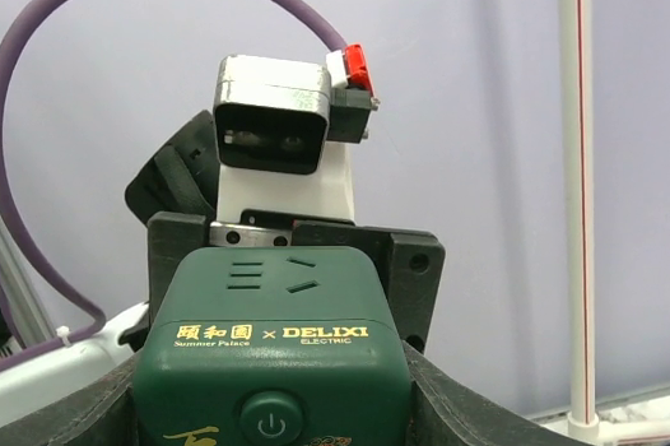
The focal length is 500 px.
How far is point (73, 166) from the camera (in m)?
0.575
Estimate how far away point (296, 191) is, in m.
0.208
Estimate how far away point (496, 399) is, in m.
0.725
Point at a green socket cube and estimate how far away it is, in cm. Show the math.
Pixel: (273, 382)
Endpoints: (135, 397), (409, 393)
Span in the image = sqrt((409 - 135)^2 + (397 - 393)^2) = 274 px
Real span ≈ 5.3 cm
Depth = focal length * real span / span in the image = 500 * 5.3 / 274 = 9.7 cm
